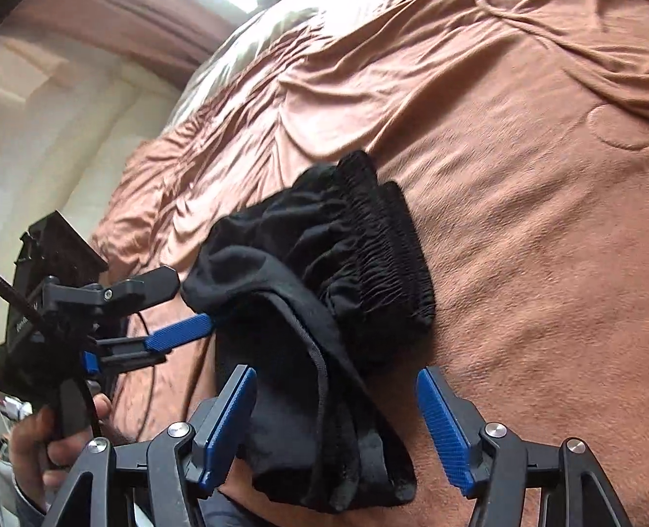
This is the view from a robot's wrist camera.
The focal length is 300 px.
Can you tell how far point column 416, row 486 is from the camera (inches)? 5.5 in.
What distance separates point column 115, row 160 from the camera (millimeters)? 1288 mm.
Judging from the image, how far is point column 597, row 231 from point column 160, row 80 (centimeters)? 218.2 cm.
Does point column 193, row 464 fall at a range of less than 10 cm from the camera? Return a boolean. True
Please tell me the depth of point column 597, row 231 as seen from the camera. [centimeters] 13.0 cm.
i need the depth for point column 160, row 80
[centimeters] 153.0 cm.
